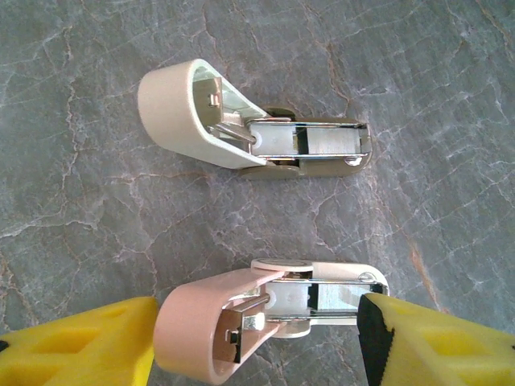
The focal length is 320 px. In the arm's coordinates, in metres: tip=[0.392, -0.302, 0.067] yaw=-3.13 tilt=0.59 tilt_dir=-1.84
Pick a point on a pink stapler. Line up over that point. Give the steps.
Pink stapler: pixel (269, 309)
Spot straight below the gripper: (255, 308)
Gap right in the picture ~ 0.010 m
Gap up in the picture ~ -0.007 m
Picture right, in the arm's axes = (cos(yaw), sin(yaw)) = (cos(-3.13), sin(-3.13)) = (-1.000, -0.012)
Picture up, in the arm's axes = (-sin(yaw), cos(yaw)) = (0.012, -1.000)
Move = gap right * picture right + gap up * picture up = 0.010 * (-1.000, -0.012) + (-0.007) * (0.012, -1.000) = (-0.010, 0.007) m
Target = tip + move = (0.392, -0.302) + (-0.010, 0.007) = (0.382, -0.295) m
Distance to move = sqrt((-0.010)**2 + 0.007**2) = 0.012 m
Lined up already (within 0.02 m)? 0.012 < 0.02, so yes
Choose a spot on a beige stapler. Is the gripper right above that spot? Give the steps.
Beige stapler: pixel (250, 129)
Spot straight below the gripper: (255, 308)
Gap right in the picture ~ 0.003 m
Gap up in the picture ~ 0.063 m
Picture right, in the arm's axes = (cos(yaw), sin(yaw)) = (cos(-3.13), sin(-3.13)) = (-1.000, -0.012)
Picture up, in the arm's axes = (-sin(yaw), cos(yaw)) = (0.012, -1.000)
Move = gap right * picture right + gap up * picture up = 0.003 * (-1.000, -0.012) + 0.063 * (0.012, -1.000) = (-0.002, -0.063) m
Target = tip + move = (0.392, -0.302) + (-0.002, -0.063) = (0.390, -0.365) m
Distance to move = sqrt((-0.002)**2 + (-0.063)**2) = 0.063 m
Lined up (within 0.02 m)? 0.063 >= 0.02, so no
